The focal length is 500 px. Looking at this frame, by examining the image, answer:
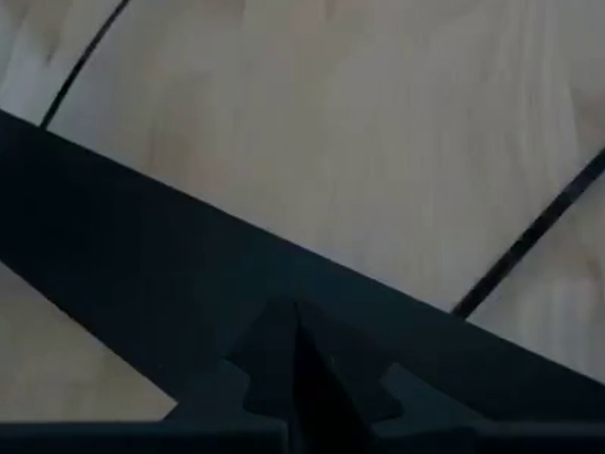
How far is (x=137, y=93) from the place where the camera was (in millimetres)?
270

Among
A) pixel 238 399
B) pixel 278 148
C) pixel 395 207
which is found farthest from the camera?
pixel 278 148

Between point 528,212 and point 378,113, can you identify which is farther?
point 378,113

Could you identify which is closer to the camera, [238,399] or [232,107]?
[238,399]

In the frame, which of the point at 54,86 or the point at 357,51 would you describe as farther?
the point at 54,86

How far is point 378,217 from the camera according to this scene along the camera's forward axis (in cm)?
18.7

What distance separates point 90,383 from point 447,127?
0.578 ft

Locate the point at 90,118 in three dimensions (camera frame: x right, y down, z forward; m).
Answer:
(-0.123, -0.063, 0.273)

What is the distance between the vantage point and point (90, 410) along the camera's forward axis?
19.1 centimetres

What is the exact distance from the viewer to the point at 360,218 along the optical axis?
7.46 inches

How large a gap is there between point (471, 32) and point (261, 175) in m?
0.102

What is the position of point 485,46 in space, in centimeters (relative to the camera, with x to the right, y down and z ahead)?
(7.0, -7.0, 20.1)

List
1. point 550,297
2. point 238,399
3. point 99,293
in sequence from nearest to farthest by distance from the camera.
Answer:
point 238,399, point 99,293, point 550,297

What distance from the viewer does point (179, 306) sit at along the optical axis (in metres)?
0.128

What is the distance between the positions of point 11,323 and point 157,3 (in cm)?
20.7

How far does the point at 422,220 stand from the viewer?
180 mm

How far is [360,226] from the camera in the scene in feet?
0.617

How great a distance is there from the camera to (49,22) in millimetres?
327

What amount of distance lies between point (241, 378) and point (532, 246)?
0.126m

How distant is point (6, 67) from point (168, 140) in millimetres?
169

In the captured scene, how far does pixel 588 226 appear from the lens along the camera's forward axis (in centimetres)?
16.2

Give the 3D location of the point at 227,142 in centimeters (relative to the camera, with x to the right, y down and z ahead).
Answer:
(-3.6, -4.0, 23.4)
